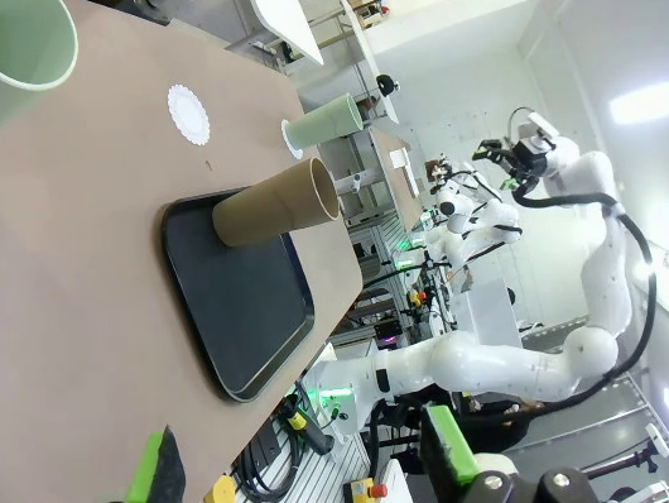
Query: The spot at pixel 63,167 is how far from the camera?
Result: The depth is 376 millimeters.
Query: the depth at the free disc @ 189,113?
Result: It's roughly 630 millimeters from the lens.
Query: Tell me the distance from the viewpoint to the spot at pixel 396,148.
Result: Roughly 2958 millimeters.
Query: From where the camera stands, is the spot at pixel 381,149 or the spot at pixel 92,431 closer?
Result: The nearer one is the spot at pixel 92,431.
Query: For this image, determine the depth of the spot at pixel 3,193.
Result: It's about 302 millimeters away.
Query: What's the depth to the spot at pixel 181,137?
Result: The spot at pixel 181,137 sits about 591 millimeters away.
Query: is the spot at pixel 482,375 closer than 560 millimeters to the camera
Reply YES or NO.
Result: NO
